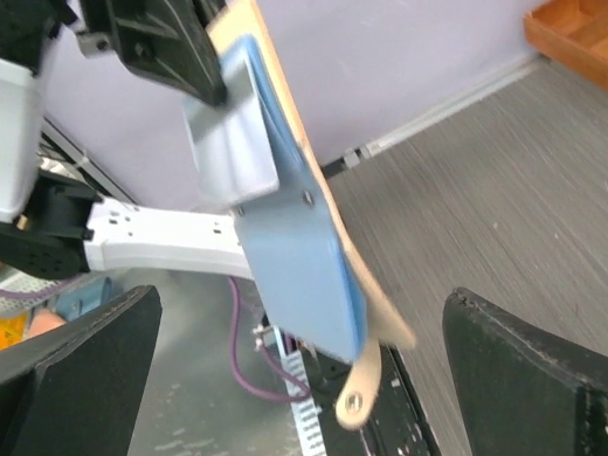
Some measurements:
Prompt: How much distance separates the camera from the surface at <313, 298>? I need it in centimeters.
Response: about 22.2 cm

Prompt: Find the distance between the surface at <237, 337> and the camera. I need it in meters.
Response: about 0.676 m

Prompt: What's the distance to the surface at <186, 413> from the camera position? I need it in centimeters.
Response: about 63.8 cm

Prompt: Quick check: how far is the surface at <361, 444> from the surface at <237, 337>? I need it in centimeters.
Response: about 23.0 cm

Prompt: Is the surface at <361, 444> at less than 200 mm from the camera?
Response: no

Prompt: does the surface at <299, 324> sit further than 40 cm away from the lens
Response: no

